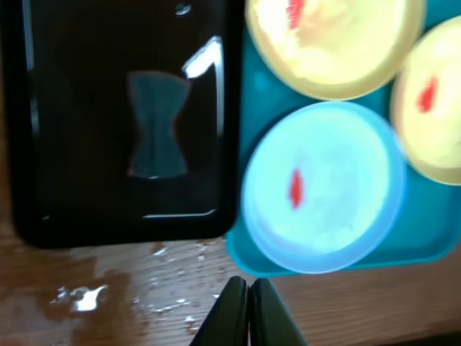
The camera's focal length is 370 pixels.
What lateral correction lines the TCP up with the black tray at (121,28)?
left by 4.4 inches
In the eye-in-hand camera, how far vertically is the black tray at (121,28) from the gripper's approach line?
up by 1.5 inches
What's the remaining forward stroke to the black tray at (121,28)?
about 10.5 inches
